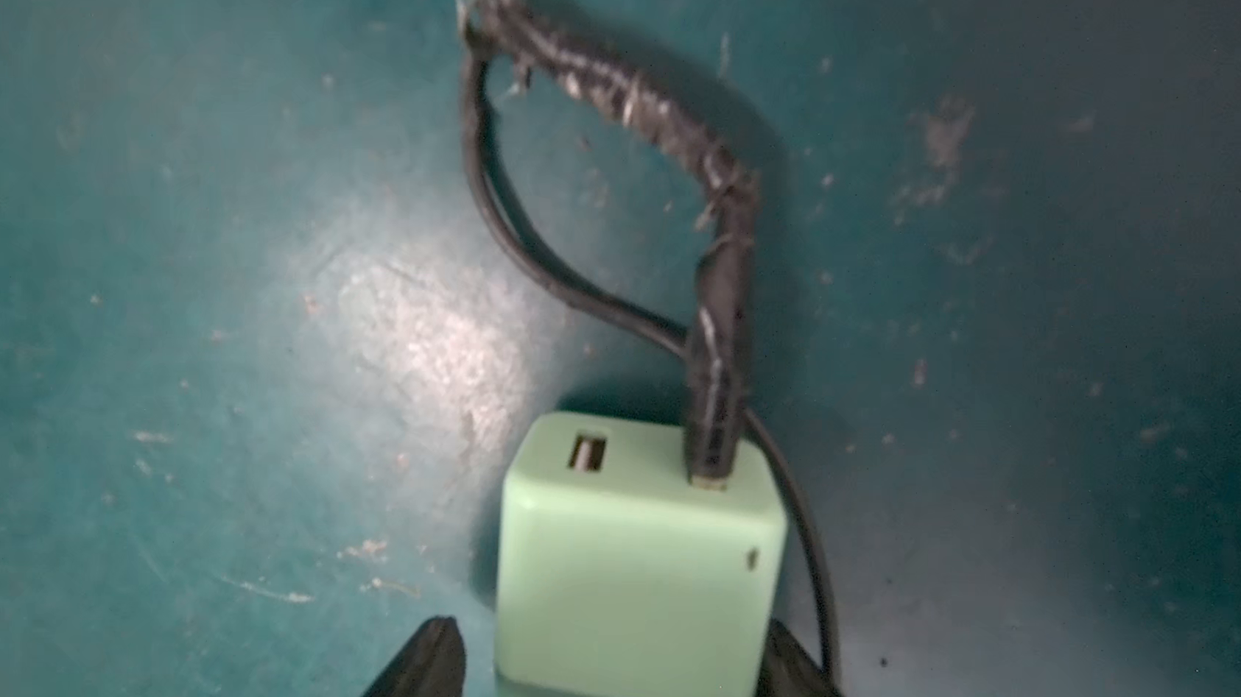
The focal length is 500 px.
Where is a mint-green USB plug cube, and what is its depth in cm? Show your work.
Position in the image: (641, 564)
Endpoints: (499, 538), (774, 587)
Size in the image = sqrt((774 - 499)^2 + (587 - 538)^2) = 279 px
Real size ≈ 3.9 cm
Depth = focal length * real size / size in the image = 500 * 3.9 / 279 = 7.0 cm
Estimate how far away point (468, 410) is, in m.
0.095
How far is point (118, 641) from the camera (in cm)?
12.4
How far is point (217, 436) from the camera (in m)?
0.103
